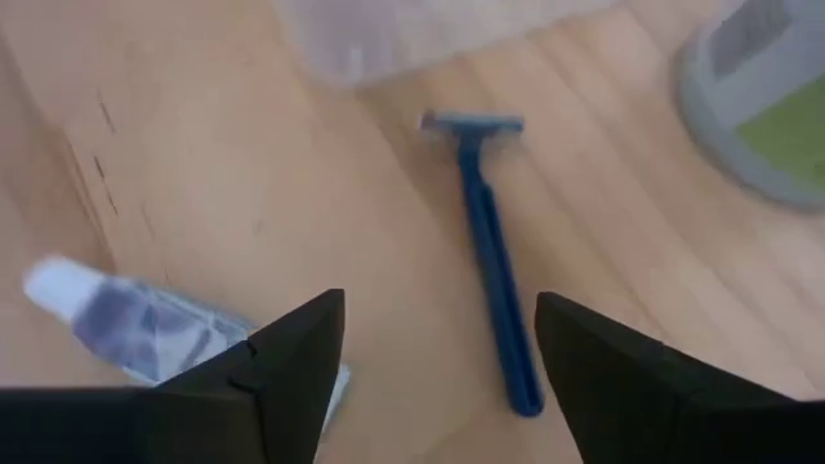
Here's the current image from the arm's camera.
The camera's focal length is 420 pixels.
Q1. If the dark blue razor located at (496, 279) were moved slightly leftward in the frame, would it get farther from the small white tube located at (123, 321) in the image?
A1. No.

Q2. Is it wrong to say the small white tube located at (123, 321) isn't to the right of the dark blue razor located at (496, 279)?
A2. No.

